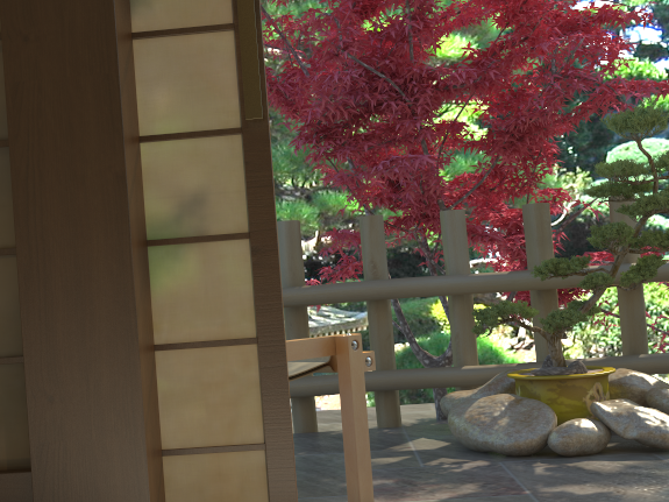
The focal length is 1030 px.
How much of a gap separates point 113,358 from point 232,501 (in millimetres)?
472

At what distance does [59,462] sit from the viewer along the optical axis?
2.22 m

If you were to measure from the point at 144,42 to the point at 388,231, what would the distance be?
11.4 ft

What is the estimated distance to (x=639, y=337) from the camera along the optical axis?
5001 mm

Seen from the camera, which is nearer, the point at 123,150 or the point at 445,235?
the point at 123,150

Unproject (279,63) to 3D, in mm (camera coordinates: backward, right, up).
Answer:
(-8606, -459, 1560)

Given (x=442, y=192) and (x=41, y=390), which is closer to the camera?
(x=41, y=390)

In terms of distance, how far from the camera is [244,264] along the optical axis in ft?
8.01

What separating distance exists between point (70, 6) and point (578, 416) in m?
2.80

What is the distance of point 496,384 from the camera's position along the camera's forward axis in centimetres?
457

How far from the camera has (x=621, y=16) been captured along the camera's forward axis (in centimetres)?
598

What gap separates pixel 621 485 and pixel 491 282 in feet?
5.54

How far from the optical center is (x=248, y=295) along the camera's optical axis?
2440 mm

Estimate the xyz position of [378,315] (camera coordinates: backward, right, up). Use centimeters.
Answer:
(-500, 21, -31)

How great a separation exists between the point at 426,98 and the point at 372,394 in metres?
3.88

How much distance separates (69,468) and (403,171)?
3067 mm

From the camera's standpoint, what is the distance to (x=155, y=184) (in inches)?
96.4

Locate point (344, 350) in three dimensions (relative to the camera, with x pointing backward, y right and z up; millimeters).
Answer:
(-3208, 31, -307)

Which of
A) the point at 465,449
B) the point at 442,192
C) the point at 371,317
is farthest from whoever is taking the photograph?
the point at 442,192

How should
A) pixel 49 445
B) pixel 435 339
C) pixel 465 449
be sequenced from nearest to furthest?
pixel 49 445, pixel 465 449, pixel 435 339

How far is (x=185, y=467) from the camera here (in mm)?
2425

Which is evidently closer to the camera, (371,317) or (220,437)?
(220,437)

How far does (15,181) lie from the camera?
224cm
